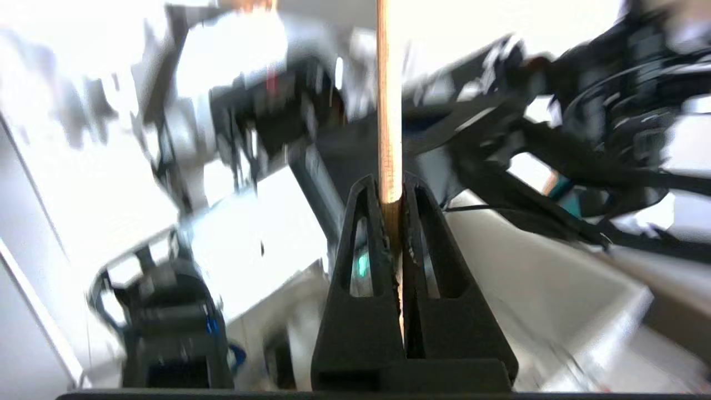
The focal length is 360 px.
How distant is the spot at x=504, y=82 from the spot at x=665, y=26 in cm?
about 21.6 centimeters

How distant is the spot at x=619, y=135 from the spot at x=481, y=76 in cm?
about 23.4 centimeters

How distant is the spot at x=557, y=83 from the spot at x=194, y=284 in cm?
about 58.7 centimeters

